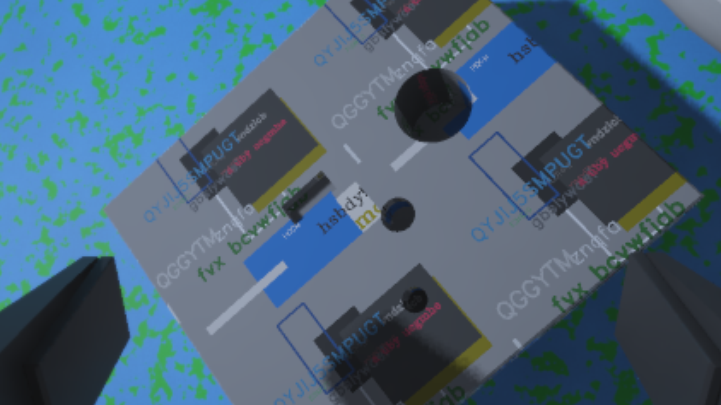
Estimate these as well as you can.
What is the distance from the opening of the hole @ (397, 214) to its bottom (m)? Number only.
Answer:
0.009
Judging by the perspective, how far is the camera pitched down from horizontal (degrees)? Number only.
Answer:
71
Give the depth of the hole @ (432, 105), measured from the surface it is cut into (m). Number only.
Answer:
0.020
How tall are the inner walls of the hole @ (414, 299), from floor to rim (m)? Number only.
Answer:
0.006
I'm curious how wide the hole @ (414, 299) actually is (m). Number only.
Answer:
0.005
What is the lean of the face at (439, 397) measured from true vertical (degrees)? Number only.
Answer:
90
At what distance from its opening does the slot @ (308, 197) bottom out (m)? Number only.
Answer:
0.003
